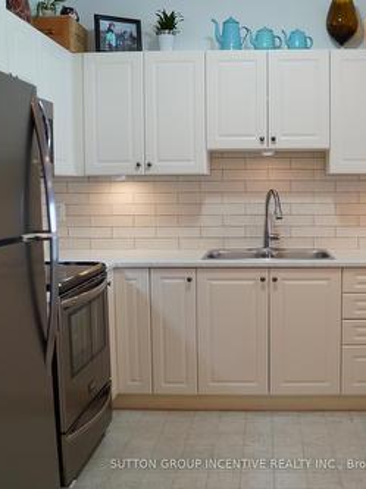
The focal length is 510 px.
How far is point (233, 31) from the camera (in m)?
3.266
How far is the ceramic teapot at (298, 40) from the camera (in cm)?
326.8
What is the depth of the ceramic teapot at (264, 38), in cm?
324.8
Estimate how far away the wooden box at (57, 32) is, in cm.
311.3
